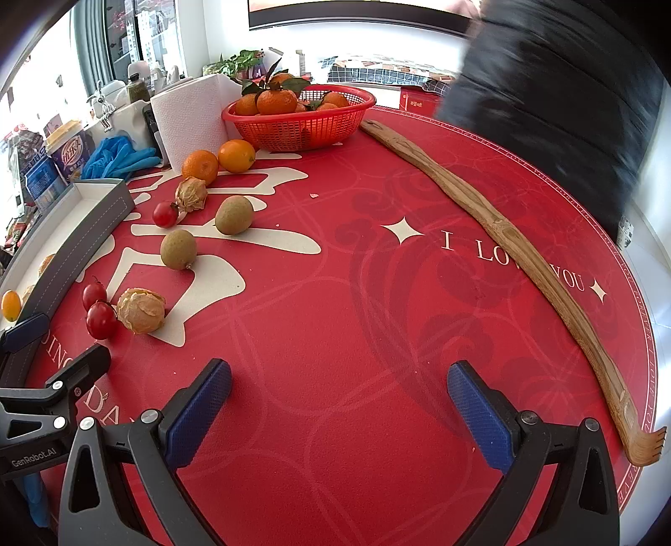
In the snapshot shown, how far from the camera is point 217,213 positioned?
0.153 metres

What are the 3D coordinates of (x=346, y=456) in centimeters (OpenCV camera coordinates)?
(0.4, 7.0, 9.1)

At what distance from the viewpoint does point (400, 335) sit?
124 millimetres

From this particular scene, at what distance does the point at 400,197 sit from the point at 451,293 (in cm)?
9.2

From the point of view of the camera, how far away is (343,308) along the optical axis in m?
0.133

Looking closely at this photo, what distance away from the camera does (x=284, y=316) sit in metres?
0.130

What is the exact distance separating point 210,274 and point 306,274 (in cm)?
6.1

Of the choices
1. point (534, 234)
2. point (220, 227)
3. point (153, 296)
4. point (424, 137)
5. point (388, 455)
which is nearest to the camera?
point (388, 455)

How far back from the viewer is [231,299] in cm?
13.6

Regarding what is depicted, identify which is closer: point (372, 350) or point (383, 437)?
point (383, 437)

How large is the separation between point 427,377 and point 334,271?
76 millimetres

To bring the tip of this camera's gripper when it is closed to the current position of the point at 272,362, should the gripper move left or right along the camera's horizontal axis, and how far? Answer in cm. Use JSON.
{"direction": "left", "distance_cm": 3.2}

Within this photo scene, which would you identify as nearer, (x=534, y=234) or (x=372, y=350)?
(x=372, y=350)

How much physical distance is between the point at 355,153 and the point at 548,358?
0.791 ft

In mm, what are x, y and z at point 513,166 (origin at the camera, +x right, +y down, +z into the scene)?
(226, -155, 252)

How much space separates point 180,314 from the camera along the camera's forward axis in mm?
129

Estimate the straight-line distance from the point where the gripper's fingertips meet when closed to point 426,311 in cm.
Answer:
5.2

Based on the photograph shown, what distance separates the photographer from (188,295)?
13.7 cm

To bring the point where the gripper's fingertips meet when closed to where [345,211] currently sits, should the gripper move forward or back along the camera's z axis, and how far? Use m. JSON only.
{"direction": "forward", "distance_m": 0.050}

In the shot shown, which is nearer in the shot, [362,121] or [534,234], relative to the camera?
[534,234]

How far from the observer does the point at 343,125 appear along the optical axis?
215 mm

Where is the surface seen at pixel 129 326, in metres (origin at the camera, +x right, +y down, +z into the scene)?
(-0.111, 0.021, 0.104)

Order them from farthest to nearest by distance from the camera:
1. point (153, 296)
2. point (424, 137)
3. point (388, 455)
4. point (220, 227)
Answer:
point (424, 137)
point (220, 227)
point (153, 296)
point (388, 455)

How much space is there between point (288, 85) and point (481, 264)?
255 millimetres

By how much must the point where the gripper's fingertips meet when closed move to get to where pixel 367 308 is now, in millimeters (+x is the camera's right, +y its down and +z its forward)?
(14, -25, 4)

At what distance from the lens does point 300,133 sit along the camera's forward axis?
208mm

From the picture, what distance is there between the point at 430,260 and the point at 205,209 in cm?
17.5
